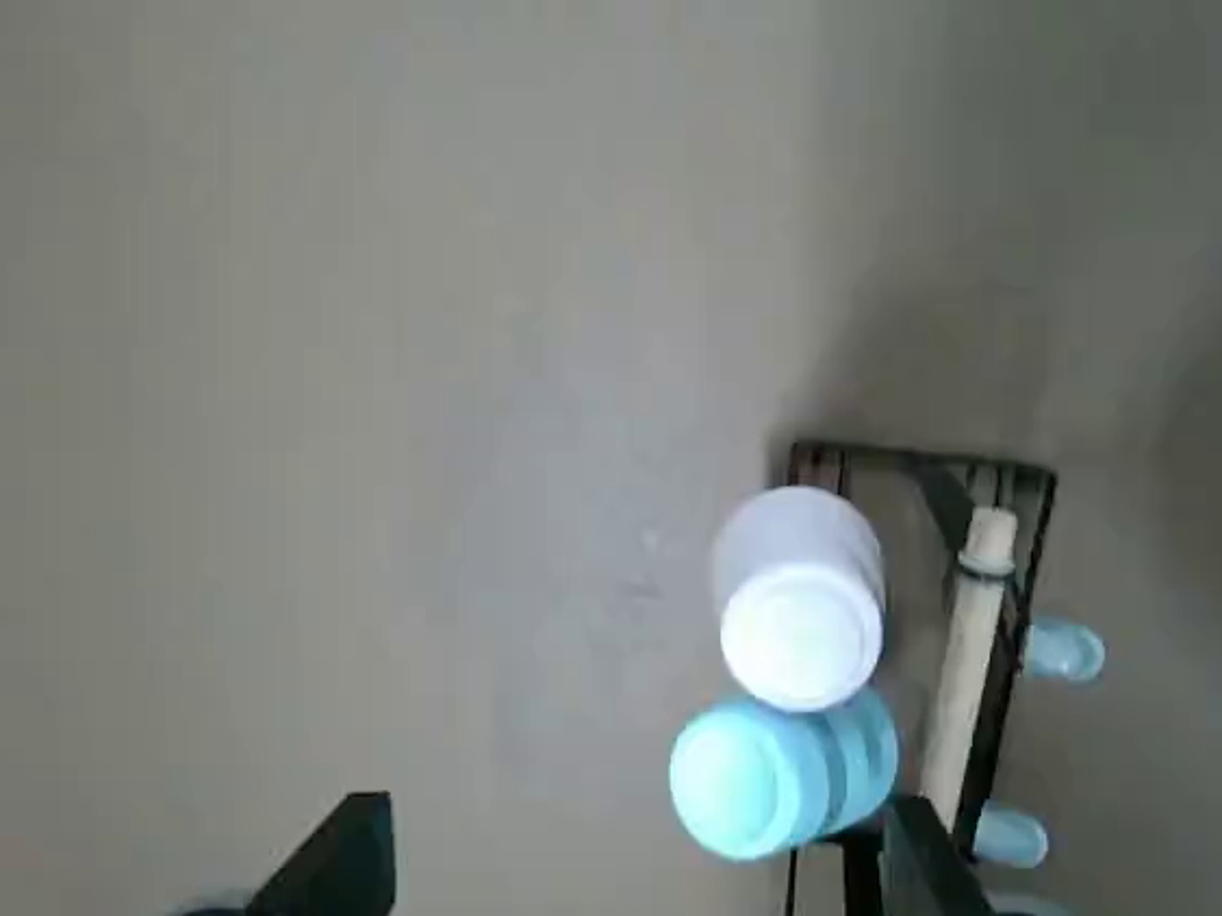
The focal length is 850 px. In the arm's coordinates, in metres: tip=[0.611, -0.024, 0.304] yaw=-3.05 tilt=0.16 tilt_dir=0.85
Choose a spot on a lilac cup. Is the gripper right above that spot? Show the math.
Lilac cup: pixel (802, 593)
Spot straight below the gripper: (725, 565)
Error right in the image ≈ 0.028 m
Error up in the image ≈ 0.000 m
Image right, in the arm's axes = (cos(yaw), sin(yaw)) = (cos(-3.05), sin(-3.05)) = (-0.996, -0.091)
Image up, in the arm's axes = (-sin(yaw), cos(yaw)) = (0.091, -0.996)
Move = error right × image right + error up × image up = 0.028 × (-0.996, -0.091) + 0.000 × (0.091, -0.996) = (-0.028, -0.003) m
New position = tip + move = (0.611, -0.024) + (-0.028, -0.003) = (0.583, -0.027) m
Length of the move = √((-0.028)² + (-0.003)²) = 0.028 m
Lined up (within 0.02 m)? 0.028 ≥ 0.02, so no
